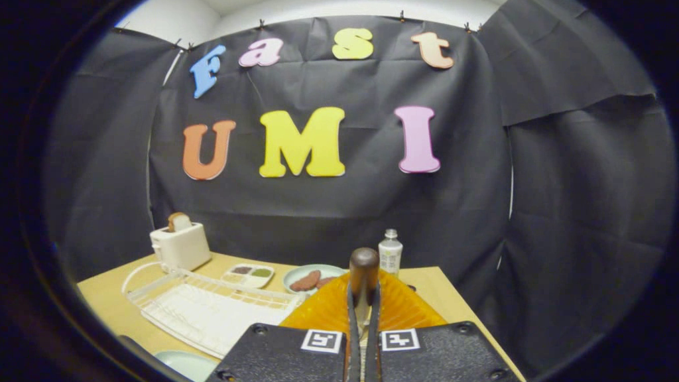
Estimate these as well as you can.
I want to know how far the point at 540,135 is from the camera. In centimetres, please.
Around 50cm.

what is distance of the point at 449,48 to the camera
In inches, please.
Around 29in.

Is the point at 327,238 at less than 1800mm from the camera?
Yep.

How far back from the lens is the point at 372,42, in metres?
Around 0.78m.

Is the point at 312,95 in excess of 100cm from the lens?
Nope.

